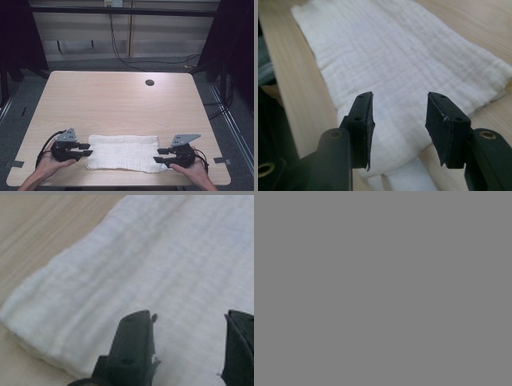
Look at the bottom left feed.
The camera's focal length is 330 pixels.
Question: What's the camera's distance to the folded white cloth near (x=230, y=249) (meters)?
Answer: 0.194 m

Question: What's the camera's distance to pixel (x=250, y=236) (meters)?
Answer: 0.202 m

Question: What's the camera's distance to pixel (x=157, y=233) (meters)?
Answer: 0.193 m

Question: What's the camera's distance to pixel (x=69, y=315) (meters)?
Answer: 0.150 m

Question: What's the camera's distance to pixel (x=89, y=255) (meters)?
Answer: 0.169 m

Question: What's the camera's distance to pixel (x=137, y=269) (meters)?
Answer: 0.176 m

